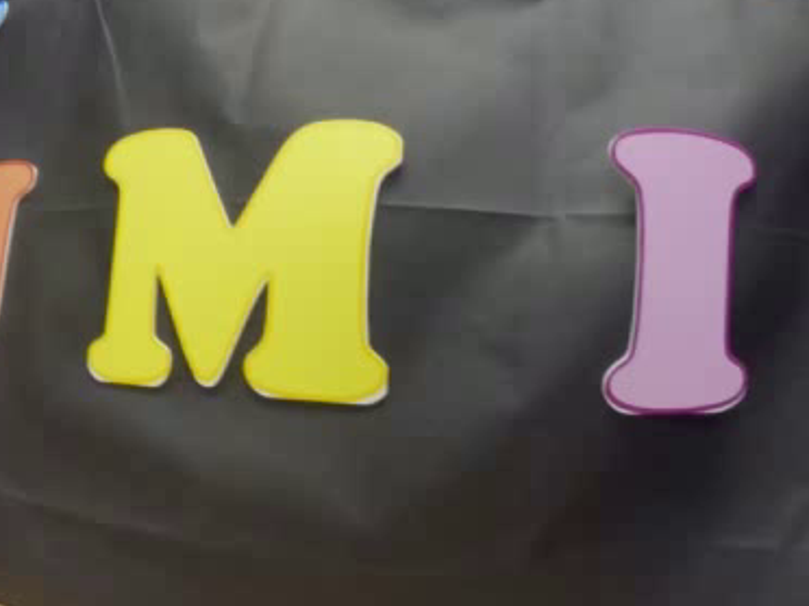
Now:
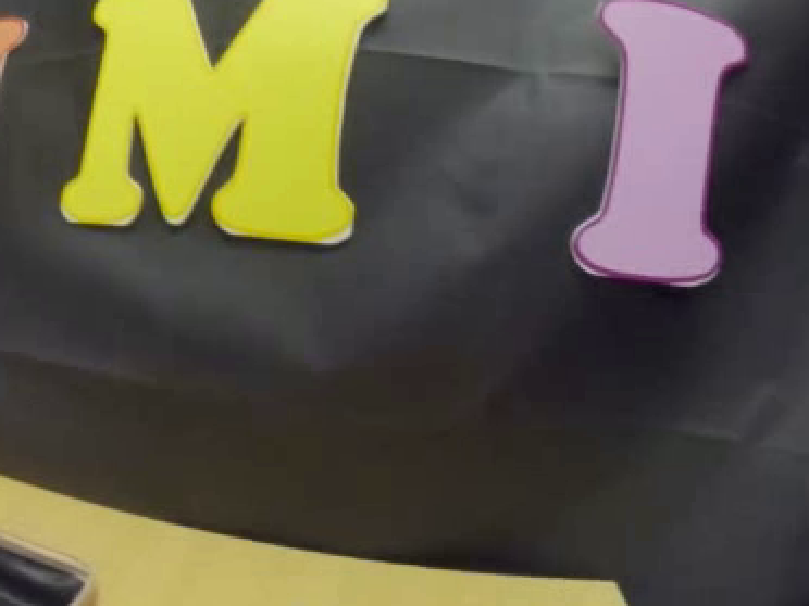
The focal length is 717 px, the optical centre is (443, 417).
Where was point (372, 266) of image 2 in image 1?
[409, 423]
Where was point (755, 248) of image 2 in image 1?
[777, 357]
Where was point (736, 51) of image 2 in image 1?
[745, 171]
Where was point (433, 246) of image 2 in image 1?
[468, 400]
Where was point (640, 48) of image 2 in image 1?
[653, 183]
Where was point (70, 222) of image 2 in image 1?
[99, 381]
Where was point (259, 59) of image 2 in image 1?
[279, 219]
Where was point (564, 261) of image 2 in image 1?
[597, 404]
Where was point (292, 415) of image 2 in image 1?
[340, 566]
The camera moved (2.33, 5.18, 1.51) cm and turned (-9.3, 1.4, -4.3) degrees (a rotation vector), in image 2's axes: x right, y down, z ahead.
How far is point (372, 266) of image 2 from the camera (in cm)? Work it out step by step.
Match in image 1: (409, 423)
Lens distortion: too large to triangulate
Depth ~ 69.8 cm
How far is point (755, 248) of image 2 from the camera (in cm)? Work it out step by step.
Match in image 1: (777, 357)
Lens distortion: too large to triangulate
Depth ~ 70.2 cm
